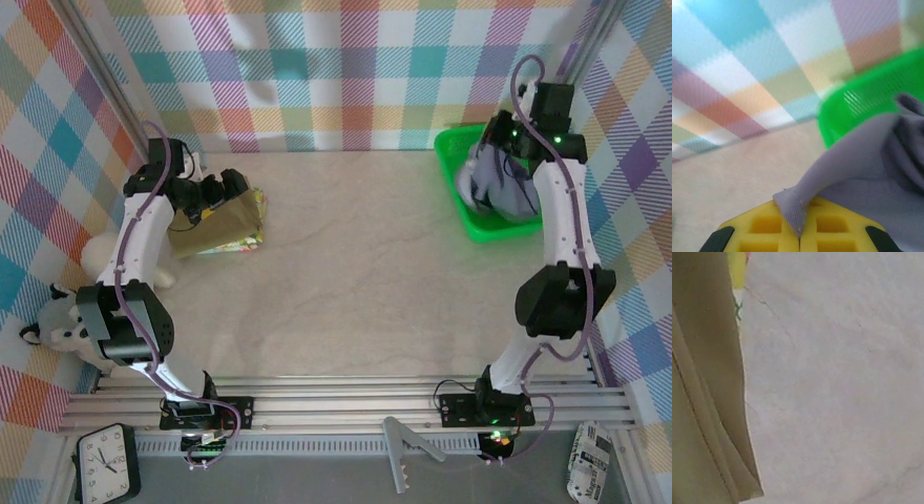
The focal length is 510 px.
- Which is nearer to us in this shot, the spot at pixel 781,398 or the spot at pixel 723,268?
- The spot at pixel 723,268.
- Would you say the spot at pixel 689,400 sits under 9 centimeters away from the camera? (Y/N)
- N.
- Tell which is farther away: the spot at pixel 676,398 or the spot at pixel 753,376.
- The spot at pixel 753,376.
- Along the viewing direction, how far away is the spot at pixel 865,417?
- 35.5 centimeters.
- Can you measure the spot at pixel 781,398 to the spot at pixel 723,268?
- 10.6 centimeters.
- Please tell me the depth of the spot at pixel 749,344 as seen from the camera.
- 31.7 centimeters.
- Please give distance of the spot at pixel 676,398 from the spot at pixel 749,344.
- 11.4 centimeters.
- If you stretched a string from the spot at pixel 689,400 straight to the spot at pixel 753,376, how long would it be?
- 10.7 centimeters.
